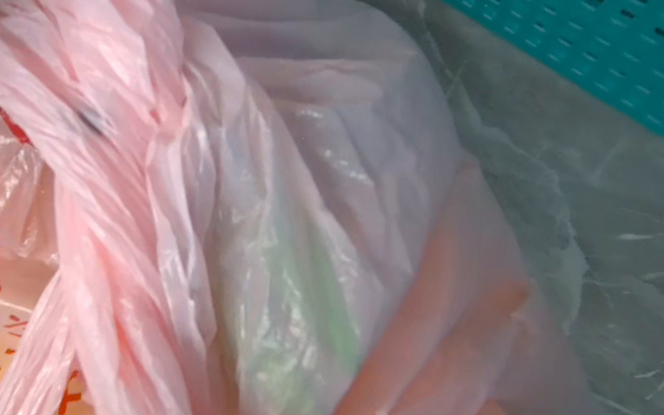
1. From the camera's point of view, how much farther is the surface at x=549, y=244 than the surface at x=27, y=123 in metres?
approx. 0.159m
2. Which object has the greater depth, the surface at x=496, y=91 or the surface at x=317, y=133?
the surface at x=496, y=91
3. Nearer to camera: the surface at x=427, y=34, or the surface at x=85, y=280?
the surface at x=85, y=280
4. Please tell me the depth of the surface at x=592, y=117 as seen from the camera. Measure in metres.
approx. 0.265m
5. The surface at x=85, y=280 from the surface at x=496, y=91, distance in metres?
approx. 0.225m
